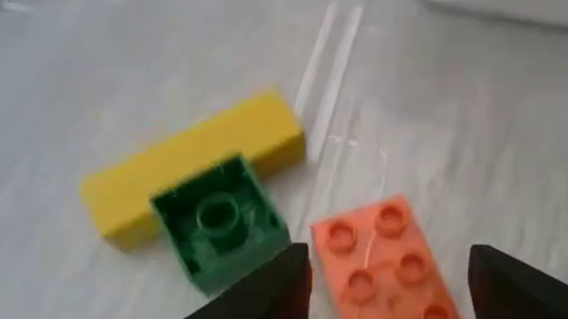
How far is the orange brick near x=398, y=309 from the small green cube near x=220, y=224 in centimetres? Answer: approx. 6.1 centimeters
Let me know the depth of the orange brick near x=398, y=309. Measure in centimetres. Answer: approx. 11.2 centimeters
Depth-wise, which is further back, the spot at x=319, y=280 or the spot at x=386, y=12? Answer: the spot at x=386, y=12
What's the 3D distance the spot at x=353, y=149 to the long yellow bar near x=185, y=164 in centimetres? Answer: approx. 6.3 centimeters
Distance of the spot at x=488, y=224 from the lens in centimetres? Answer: approx. 14.4 centimeters
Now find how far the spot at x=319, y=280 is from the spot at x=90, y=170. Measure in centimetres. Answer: approx. 9.8 centimeters
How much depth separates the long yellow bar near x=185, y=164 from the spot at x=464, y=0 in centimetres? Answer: approx. 4.5 centimeters
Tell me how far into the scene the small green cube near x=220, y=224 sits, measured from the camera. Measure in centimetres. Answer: approx. 13.9 centimeters
